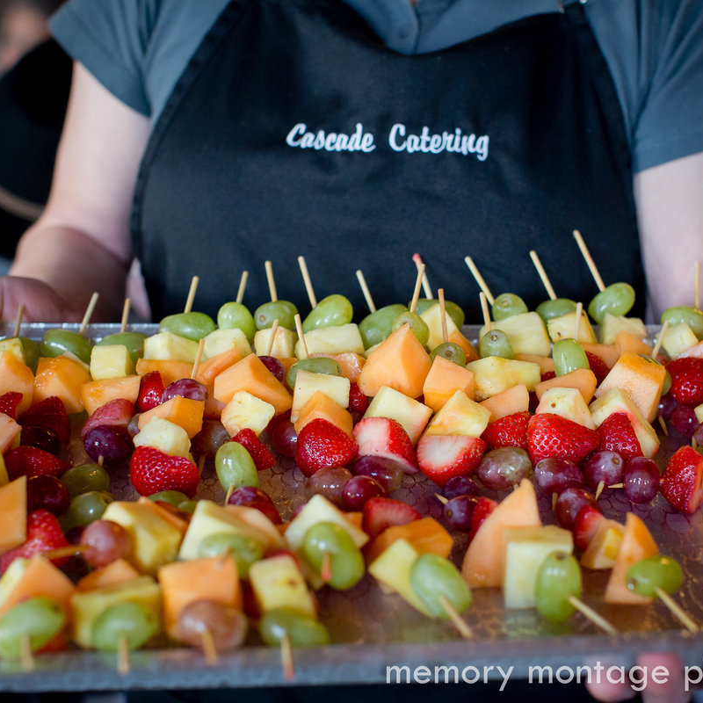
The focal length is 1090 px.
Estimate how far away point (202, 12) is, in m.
0.555
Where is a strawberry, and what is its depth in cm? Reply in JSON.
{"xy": [37, 539], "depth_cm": 37.7}
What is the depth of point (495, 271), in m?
0.553
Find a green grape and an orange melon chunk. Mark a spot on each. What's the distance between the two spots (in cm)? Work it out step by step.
Green grape: at (26, 626), depth: about 33.8 cm
Orange melon chunk: at (494, 538), depth: about 38.8 cm
Gap in the image plane: about 15.1 cm
Depth gap = 38.8 - 33.8 = 5.0 cm
Distance = sqrt(gap in the image plane^2 + depth gap^2) = sqrt(15.1^2 + 5.0^2) = 15.9 cm
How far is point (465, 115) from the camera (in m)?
0.547
